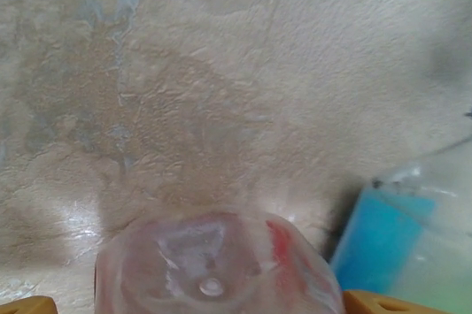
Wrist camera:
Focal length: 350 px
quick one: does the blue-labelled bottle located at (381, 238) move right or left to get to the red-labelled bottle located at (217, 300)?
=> left
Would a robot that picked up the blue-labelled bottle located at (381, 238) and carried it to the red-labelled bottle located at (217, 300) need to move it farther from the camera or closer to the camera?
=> closer
